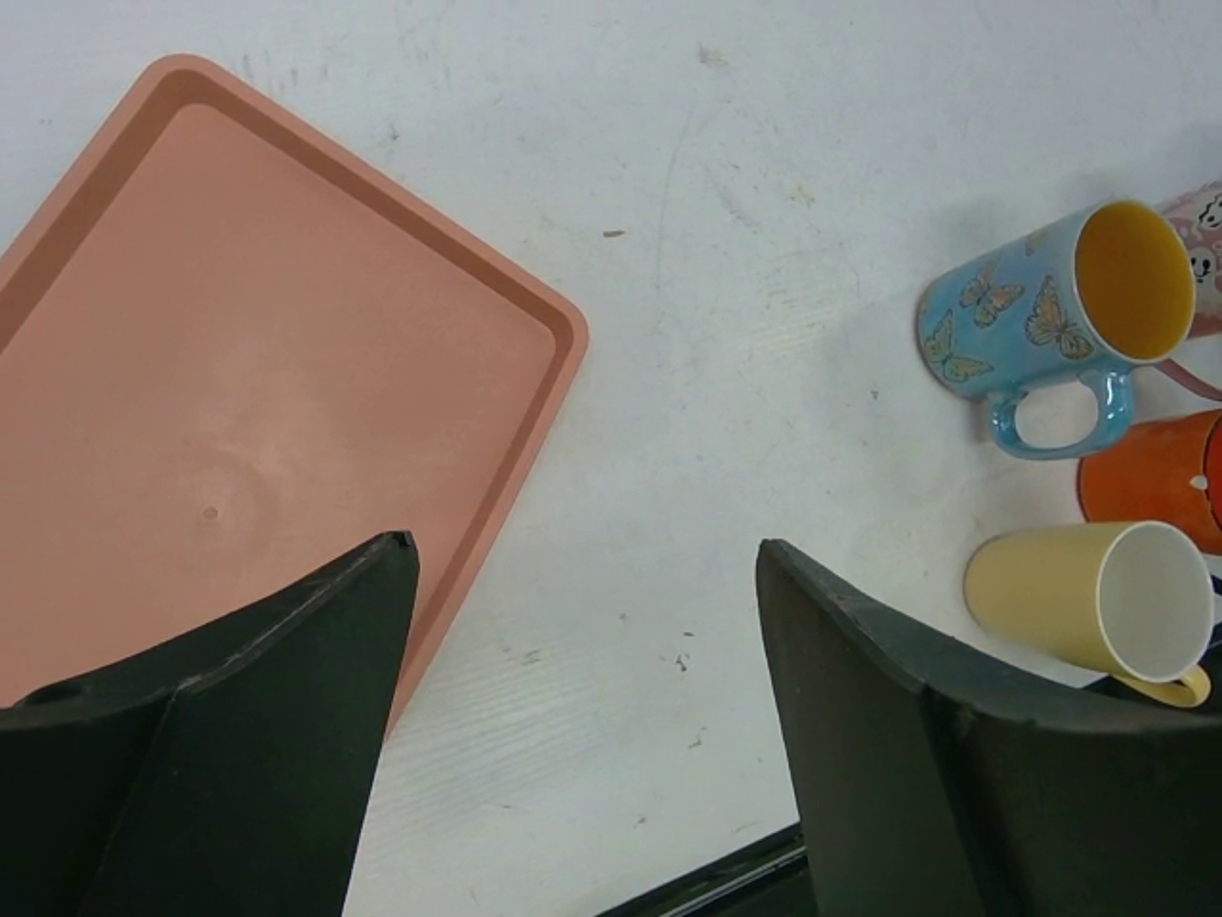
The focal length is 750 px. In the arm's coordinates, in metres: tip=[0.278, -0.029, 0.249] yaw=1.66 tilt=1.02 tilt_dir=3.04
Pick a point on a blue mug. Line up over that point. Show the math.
Blue mug: pixel (986, 333)
Going straight down, the gripper lands at: (465, 548)
Offset right in the image ~ 0.277 m
Offset up in the image ~ 0.121 m
Image right, in the arm's axes = (cos(yaw), sin(yaw)) = (cos(1.66), sin(1.66)) = (-0.089, 0.996)
Image up, in the arm's axes = (-sin(yaw), cos(yaw)) = (-0.996, -0.089)
Move = offset right * image right + offset up * image up = 0.277 * (-0.089, 0.996) + 0.121 * (-0.996, -0.089) = (-0.145, 0.265) m
New position = tip + move = (0.278, -0.029) + (-0.145, 0.265) = (0.133, 0.236) m
Distance to move = sqrt((-0.145)**2 + 0.265**2) = 0.302 m
Lined up before the move (within 0.02 m)? 0.302 >= 0.02, so no
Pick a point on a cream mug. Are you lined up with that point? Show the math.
Cream mug: pixel (1131, 621)
Going straight down, the gripper lands at: (465, 548)
Offset right in the image ~ 0.364 m
Offset up in the image ~ -0.038 m
Image right, in the arm's axes = (cos(yaw), sin(yaw)) = (cos(1.66), sin(1.66)) = (-0.089, 0.996)
Image up, in the arm's axes = (-sin(yaw), cos(yaw)) = (-0.996, -0.089)
Move = offset right * image right + offset up * image up = 0.364 * (-0.089, 0.996) + (-0.038) * (-0.996, -0.089) = (0.005, 0.366) m
New position = tip + move = (0.278, -0.029) + (0.005, 0.366) = (0.283, 0.337) m
Distance to move = sqrt(0.005**2 + 0.366**2) = 0.366 m
Lined up (within 0.02 m)? 0.366 >= 0.02, so no
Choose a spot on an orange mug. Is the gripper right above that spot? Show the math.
Orange mug: pixel (1159, 476)
Going straight down, the gripper lands at: (465, 548)
Offset right in the image ~ 0.403 m
Offset up in the image ~ 0.045 m
Image right, in the arm's axes = (cos(yaw), sin(yaw)) = (cos(1.66), sin(1.66)) = (-0.089, 0.996)
Image up, in the arm's axes = (-sin(yaw), cos(yaw)) = (-0.996, -0.089)
Move = offset right * image right + offset up * image up = 0.403 * (-0.089, 0.996) + 0.045 * (-0.996, -0.089) = (-0.081, 0.397) m
New position = tip + move = (0.278, -0.029) + (-0.081, 0.397) = (0.197, 0.368) m
Distance to move = sqrt((-0.081)**2 + 0.397**2) = 0.405 m
Lined up (within 0.02 m)? 0.405 >= 0.02, so no
